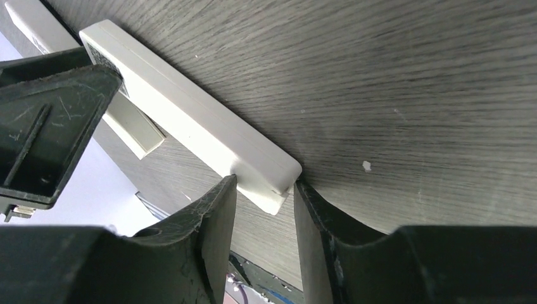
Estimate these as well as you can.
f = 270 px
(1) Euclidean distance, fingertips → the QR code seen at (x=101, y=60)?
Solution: Roughly 12.2 centimeters.
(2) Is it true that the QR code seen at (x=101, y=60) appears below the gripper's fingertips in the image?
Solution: No.
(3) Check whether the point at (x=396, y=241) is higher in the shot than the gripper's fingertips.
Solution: No.
